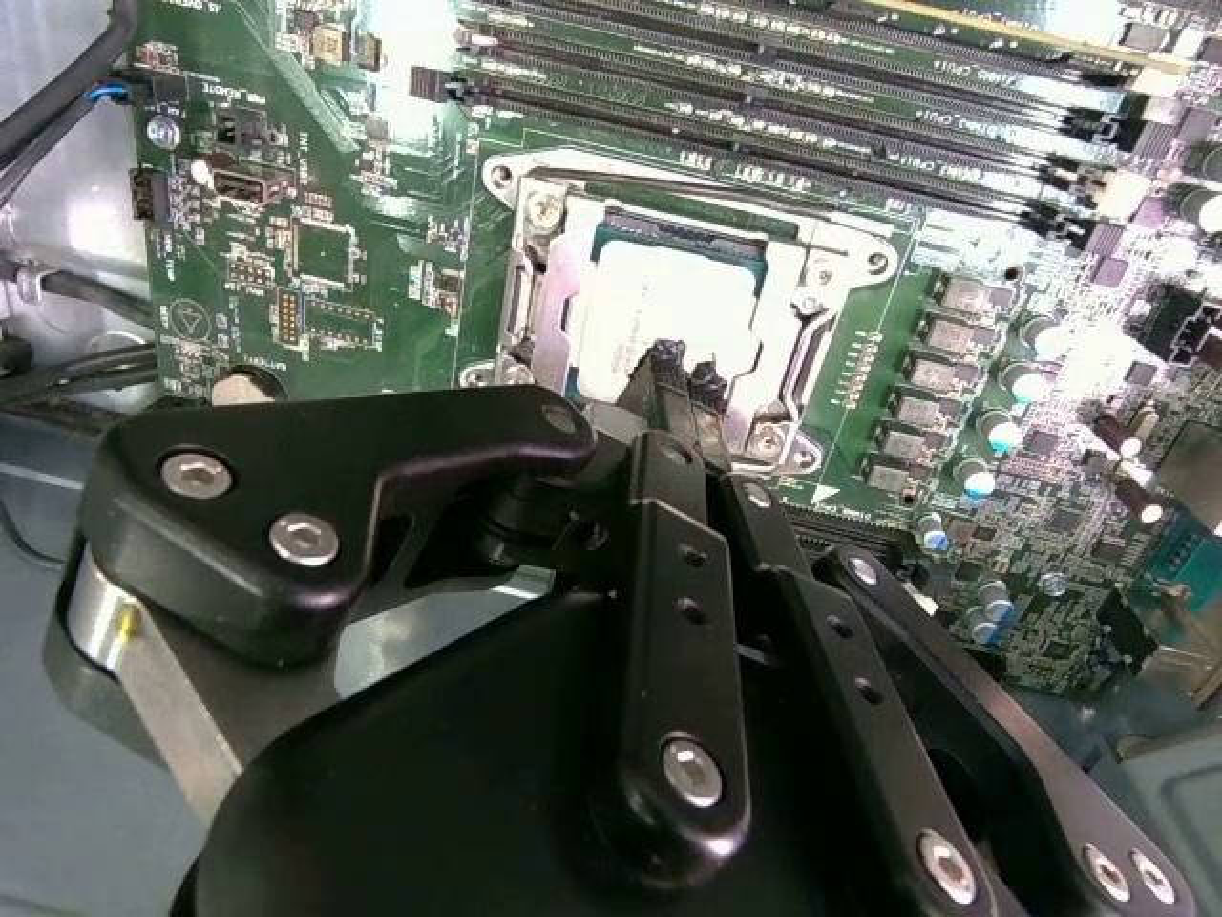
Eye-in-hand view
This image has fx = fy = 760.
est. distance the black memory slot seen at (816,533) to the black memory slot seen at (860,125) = 111 millimetres.
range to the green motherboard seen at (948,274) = 182 millimetres.
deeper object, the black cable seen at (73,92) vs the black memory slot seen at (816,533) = The black memory slot.
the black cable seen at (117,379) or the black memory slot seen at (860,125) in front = The black memory slot.
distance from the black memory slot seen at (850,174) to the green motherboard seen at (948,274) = 34 millimetres.
